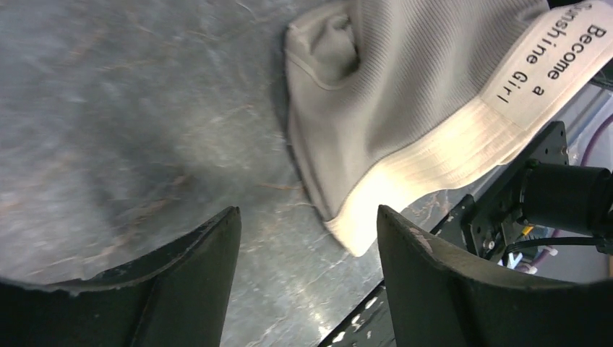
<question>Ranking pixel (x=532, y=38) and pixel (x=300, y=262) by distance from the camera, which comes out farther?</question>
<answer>pixel (x=300, y=262)</answer>
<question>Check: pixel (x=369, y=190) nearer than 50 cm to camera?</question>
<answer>yep</answer>
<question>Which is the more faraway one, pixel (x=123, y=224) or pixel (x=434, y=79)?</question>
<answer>pixel (x=434, y=79)</answer>
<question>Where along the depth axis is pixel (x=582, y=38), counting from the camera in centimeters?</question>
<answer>13.6</answer>
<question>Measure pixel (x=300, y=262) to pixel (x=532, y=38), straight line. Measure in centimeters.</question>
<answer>16.8</answer>
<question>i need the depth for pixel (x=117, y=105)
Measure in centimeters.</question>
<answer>13.2</answer>
